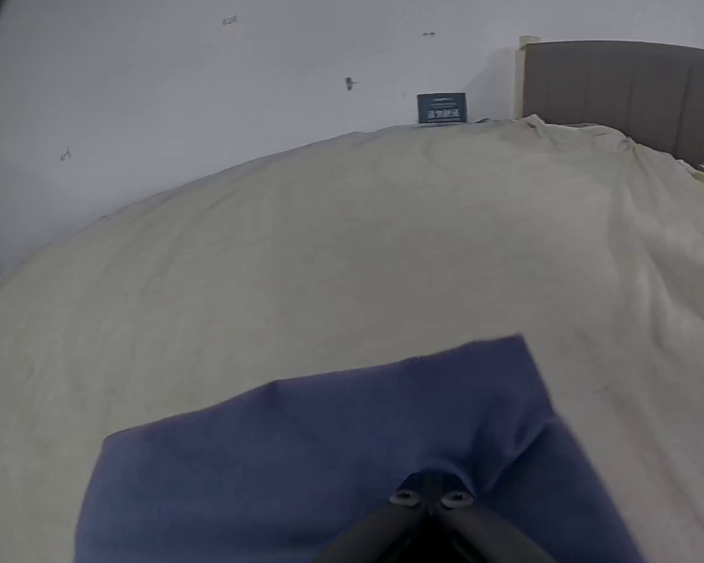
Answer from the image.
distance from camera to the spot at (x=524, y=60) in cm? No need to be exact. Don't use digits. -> ninety centimetres
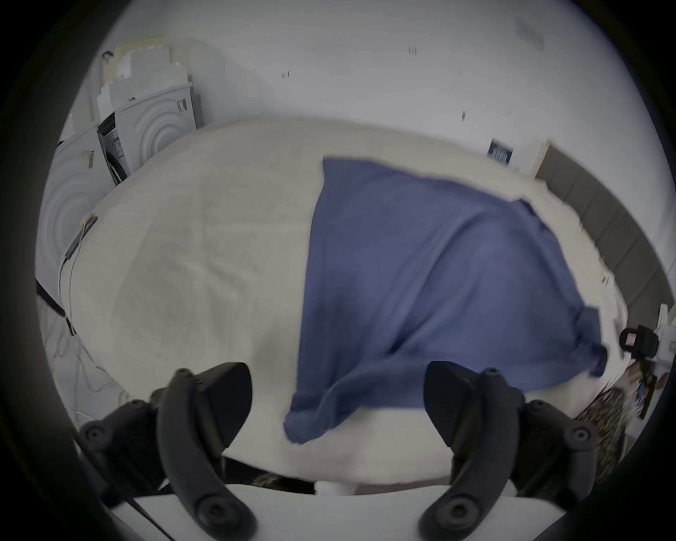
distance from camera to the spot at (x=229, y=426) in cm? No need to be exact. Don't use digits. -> six centimetres
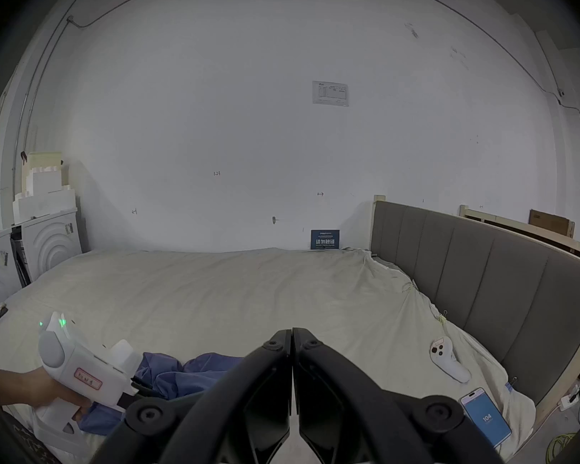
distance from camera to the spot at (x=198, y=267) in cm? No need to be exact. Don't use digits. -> eighty-nine centimetres
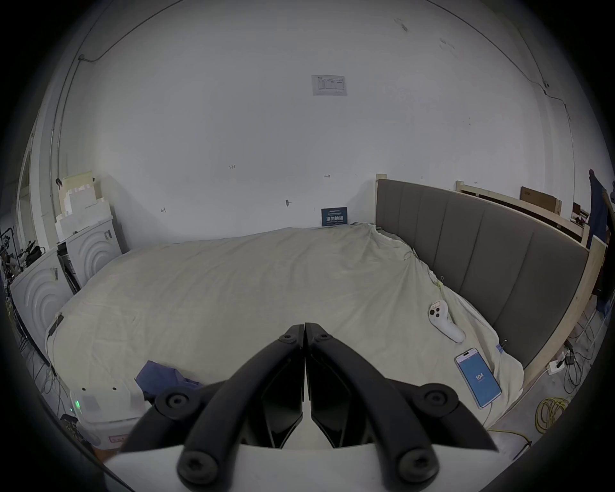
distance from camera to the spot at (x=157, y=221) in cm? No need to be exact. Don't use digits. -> one hundred thirteen centimetres
